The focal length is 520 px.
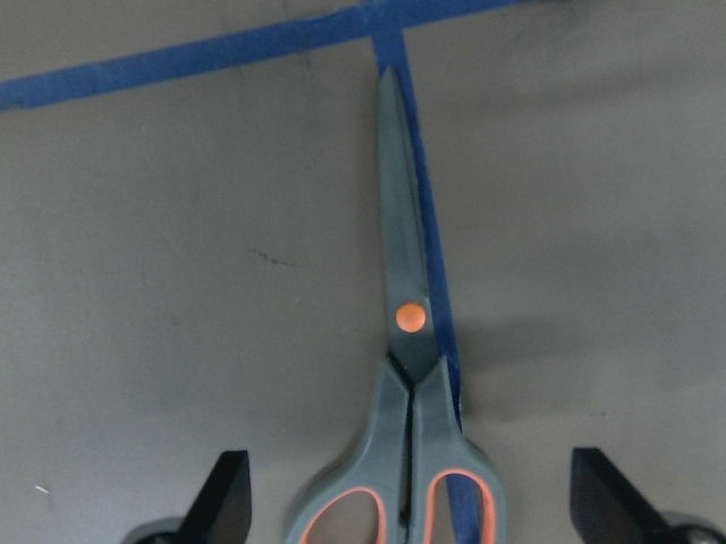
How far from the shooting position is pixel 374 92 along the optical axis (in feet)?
0.565

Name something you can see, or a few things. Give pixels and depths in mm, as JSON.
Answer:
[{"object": "scissors", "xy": [414, 373], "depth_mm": 184}]

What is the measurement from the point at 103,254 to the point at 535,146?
152 millimetres

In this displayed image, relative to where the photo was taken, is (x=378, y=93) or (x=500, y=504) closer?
(x=378, y=93)

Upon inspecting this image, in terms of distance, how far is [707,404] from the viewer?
189mm

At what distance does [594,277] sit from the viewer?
0.181 meters

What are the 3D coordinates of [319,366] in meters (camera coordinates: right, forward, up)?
(-0.018, 0.189, -0.034)

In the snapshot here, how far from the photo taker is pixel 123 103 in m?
0.174

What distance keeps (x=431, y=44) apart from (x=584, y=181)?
0.223ft

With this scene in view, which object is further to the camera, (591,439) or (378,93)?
(591,439)

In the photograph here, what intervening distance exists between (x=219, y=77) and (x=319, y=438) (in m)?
0.131

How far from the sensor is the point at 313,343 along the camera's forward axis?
188 mm

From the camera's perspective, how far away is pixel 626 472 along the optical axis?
194mm

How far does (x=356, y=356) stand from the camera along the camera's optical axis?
188mm

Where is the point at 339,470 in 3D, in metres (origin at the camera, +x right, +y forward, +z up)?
(-0.010, 0.193, -0.074)

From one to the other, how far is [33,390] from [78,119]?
0.100 m

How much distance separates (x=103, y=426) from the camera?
19.5cm
